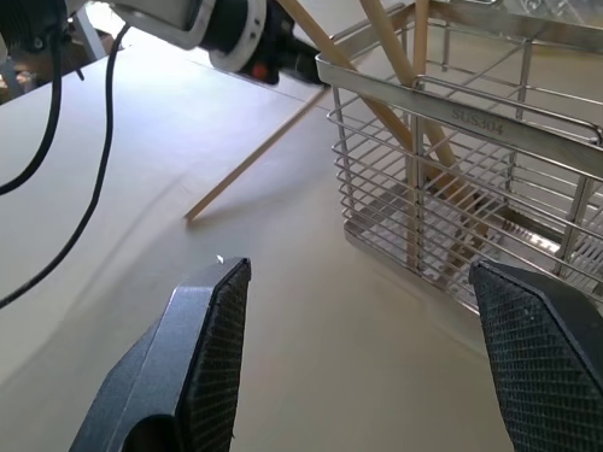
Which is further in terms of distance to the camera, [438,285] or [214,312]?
[438,285]

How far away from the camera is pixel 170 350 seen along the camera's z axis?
66 mm

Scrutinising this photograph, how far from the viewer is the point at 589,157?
6.17 inches

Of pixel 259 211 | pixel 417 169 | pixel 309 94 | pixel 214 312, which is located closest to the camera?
pixel 214 312

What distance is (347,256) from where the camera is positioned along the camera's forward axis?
34.0 cm

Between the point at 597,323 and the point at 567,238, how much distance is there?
12.5cm

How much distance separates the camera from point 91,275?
1.205ft

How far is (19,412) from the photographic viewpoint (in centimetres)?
28.5

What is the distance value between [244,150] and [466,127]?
30.3 cm

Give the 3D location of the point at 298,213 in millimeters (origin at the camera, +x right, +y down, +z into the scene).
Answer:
(-3, -9, 385)

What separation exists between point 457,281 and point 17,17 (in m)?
0.283

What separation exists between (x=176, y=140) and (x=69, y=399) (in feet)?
0.948

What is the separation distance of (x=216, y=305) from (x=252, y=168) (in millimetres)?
374

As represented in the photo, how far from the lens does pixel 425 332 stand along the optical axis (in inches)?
11.23

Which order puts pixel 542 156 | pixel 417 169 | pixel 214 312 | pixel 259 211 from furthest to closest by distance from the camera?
pixel 259 211
pixel 417 169
pixel 542 156
pixel 214 312

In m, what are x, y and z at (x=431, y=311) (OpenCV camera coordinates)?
(0.080, 0.053, 0.294)

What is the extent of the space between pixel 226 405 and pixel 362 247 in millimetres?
272

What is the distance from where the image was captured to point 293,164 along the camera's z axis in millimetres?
435

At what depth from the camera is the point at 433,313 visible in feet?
0.958

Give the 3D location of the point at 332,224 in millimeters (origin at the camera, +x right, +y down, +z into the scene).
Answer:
(23, -1, 368)

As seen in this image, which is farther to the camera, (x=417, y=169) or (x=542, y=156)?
(x=417, y=169)

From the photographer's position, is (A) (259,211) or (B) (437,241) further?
(A) (259,211)

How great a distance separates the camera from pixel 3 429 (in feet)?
0.915
